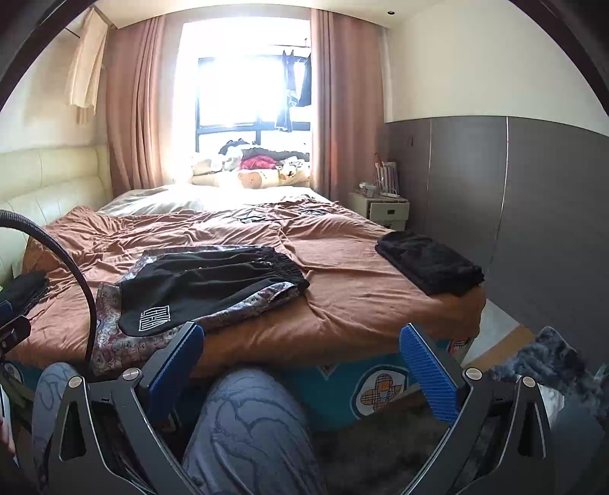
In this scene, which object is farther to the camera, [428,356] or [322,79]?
[322,79]

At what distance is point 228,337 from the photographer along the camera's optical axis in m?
0.37

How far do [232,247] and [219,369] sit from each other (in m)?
0.48

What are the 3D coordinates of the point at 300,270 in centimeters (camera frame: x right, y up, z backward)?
(-0.1, -3.6, -57.8)

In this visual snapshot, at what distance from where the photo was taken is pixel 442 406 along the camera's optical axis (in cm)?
6.5

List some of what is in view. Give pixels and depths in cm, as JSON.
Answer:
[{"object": "folded black garment", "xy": [430, 263], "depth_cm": 55.3}]

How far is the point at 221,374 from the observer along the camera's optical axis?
0.34 metres

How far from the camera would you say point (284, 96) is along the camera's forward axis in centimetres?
196.7

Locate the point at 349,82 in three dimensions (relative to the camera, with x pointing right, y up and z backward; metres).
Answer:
(0.434, 1.516, -1.615)

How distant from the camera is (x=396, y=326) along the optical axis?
425 millimetres

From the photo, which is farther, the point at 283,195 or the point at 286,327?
the point at 283,195

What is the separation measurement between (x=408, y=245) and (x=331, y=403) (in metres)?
0.48

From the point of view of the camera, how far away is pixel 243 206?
1.32 m

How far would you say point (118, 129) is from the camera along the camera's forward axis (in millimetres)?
1320

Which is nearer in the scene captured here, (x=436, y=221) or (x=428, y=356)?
(x=428, y=356)

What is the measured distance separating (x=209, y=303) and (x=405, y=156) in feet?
6.38

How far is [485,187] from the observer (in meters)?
1.06

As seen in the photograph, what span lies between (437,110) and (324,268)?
5.312ft
